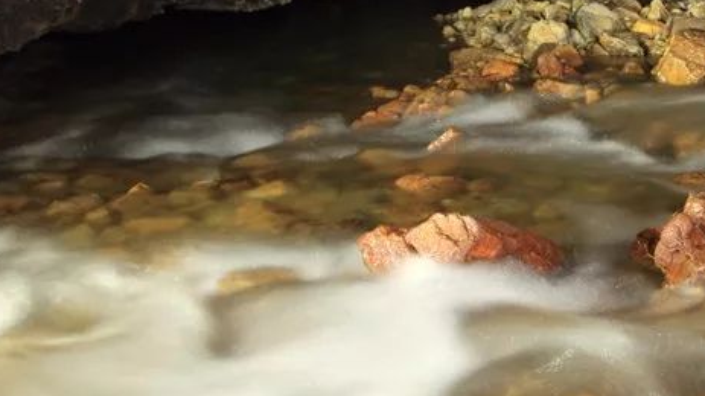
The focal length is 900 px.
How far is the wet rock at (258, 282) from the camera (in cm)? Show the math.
Edge pixels: (215, 291), (300, 276)
True span ~ 33.5 cm
Apparent span = sqrt((300 - 215)**2 + (291 - 276)**2) = 86 px
Distance = focal length * true span / apparent span = 900 * 33.5 / 86 = 350.6 cm
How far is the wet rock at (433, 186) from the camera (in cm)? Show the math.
Edge pixels: (394, 182), (461, 186)
True span ~ 32.9 cm
Apparent span = sqrt((461 - 394)**2 + (186 - 182)**2) = 67 px
Distance = focal length * true span / apparent span = 900 * 32.9 / 67 = 441.9 cm
